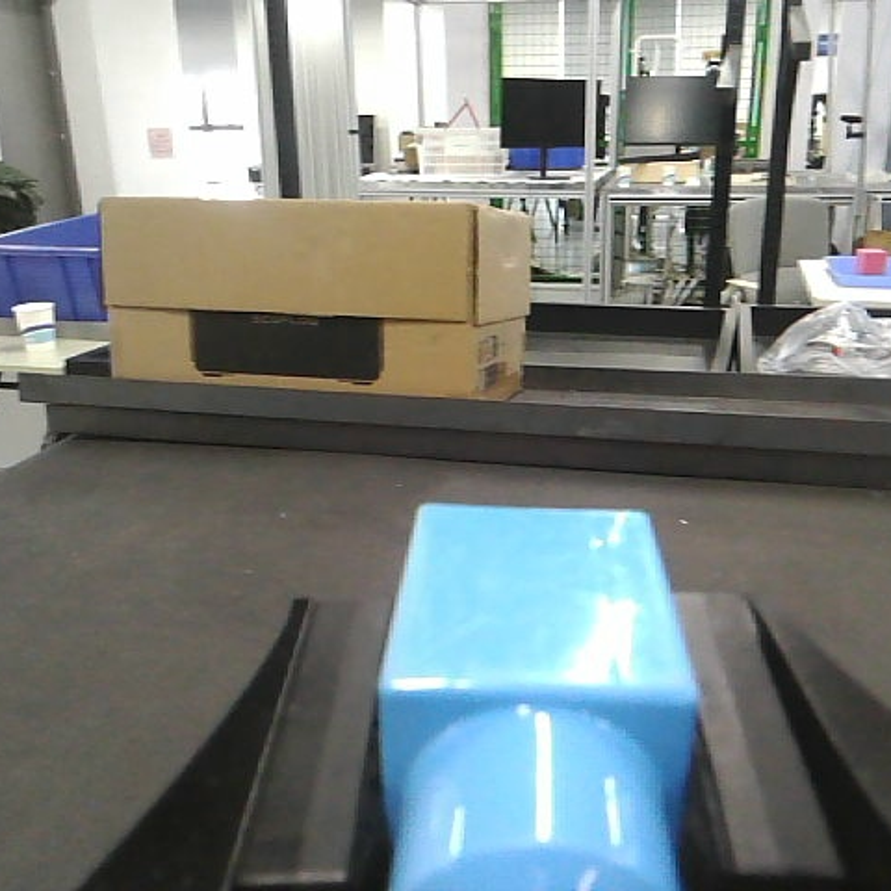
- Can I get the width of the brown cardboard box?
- It's about 21 centimeters across.
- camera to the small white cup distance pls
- 167 centimeters from the camera.
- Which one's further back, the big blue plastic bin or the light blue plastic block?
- The big blue plastic bin is further away.
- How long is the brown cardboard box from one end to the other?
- Probably 50 centimeters.
